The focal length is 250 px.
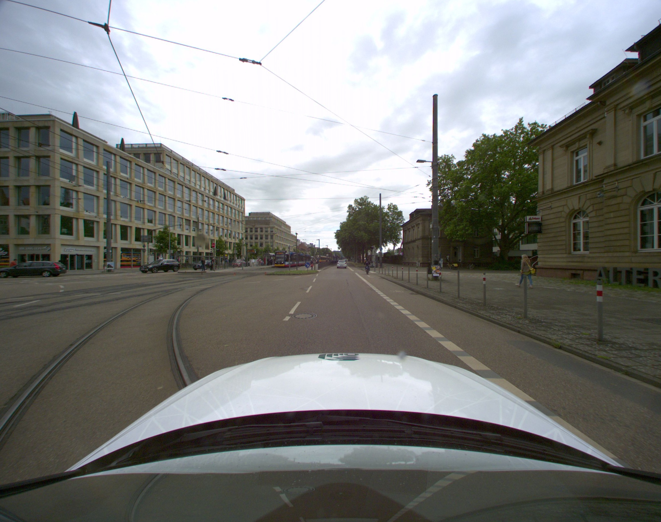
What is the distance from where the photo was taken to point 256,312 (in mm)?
7227

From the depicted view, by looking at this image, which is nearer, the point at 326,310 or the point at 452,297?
the point at 326,310

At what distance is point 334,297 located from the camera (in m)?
10.5

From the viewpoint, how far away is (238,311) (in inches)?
295

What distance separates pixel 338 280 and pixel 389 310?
11769 mm

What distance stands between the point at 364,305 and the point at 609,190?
49.3ft

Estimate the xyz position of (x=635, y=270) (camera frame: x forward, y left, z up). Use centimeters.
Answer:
(1156, -1403, -51)

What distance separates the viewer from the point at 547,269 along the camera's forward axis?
1789cm

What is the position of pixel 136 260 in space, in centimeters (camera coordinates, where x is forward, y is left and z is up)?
(4397, 3537, -25)

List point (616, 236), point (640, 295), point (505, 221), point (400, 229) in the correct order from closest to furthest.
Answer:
point (640, 295) → point (616, 236) → point (505, 221) → point (400, 229)

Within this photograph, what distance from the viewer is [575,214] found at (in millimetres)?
16026

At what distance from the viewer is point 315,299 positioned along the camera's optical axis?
10.0m

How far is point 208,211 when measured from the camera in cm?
6684

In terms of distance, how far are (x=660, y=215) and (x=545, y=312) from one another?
12.4m

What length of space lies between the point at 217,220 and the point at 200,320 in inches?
2892

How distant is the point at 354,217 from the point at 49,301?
2428 inches

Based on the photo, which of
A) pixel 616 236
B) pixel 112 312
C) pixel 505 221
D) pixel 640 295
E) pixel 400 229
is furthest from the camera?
pixel 400 229

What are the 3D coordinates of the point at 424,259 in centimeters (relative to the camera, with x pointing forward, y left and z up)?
(4572, -1654, 0)

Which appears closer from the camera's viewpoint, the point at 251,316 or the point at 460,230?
the point at 251,316

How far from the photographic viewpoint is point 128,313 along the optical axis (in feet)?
23.8

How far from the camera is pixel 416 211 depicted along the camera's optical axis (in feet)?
169

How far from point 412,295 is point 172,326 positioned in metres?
9.51
